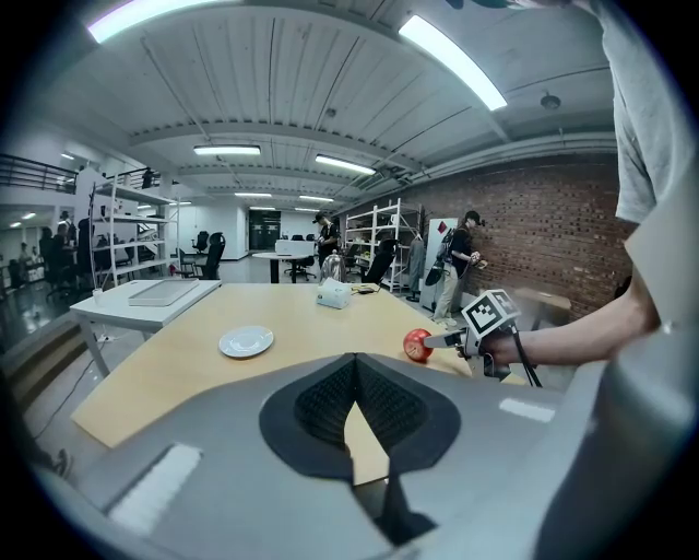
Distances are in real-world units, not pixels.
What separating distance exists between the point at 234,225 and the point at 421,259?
19.110 ft

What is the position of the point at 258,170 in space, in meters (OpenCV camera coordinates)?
(-2.416, -2.684, 3.461)

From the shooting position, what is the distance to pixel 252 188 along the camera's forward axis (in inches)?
177.95

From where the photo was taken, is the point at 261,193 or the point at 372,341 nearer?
the point at 372,341

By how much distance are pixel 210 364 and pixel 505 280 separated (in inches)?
121.65

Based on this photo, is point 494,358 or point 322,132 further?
point 322,132

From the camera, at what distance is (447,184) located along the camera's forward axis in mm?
2716

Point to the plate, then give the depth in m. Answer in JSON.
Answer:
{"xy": [246, 341], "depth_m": 0.395}

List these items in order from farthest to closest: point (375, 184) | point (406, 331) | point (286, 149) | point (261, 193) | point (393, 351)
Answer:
point (261, 193), point (375, 184), point (286, 149), point (406, 331), point (393, 351)

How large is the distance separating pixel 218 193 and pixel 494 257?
7383mm

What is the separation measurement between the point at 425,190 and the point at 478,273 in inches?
81.87

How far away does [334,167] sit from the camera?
3.690 m

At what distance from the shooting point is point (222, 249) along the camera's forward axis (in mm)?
1937

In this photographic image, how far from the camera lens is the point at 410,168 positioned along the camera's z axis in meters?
2.968

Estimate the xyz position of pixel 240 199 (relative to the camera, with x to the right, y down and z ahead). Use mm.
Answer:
(-3871, -2606, 4772)

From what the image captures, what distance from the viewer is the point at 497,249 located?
6.648 ft

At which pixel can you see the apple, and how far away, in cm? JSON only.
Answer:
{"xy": [418, 346], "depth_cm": 36.8}

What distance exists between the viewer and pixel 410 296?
319.9cm

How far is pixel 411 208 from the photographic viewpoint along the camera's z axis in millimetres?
3290
